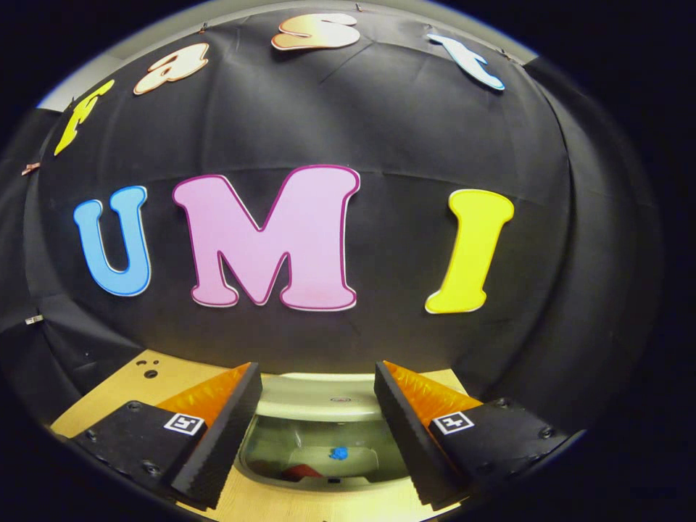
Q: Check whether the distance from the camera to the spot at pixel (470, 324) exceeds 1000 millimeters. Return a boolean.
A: false
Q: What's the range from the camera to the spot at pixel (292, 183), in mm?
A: 354
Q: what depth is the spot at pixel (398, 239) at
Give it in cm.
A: 40.2
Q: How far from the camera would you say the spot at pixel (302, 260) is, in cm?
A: 40.3
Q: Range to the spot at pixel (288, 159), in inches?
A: 13.4
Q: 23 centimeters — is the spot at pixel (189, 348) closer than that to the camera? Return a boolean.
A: false
